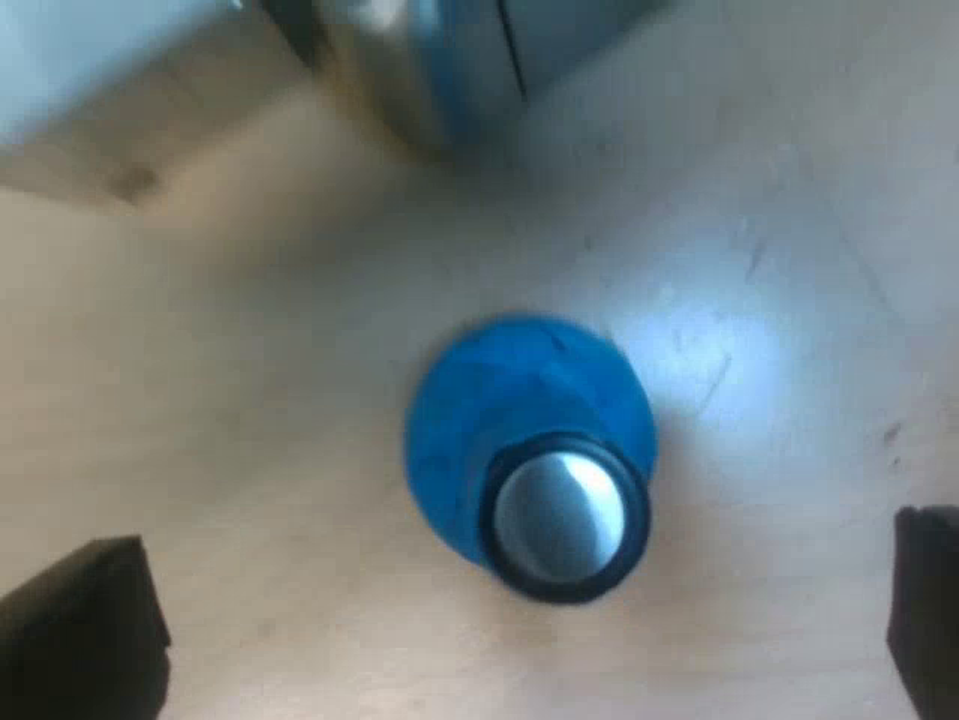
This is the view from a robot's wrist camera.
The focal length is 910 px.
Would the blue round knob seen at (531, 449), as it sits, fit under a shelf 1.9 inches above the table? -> nope
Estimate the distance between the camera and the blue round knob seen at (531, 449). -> I'd say 4.7 inches.
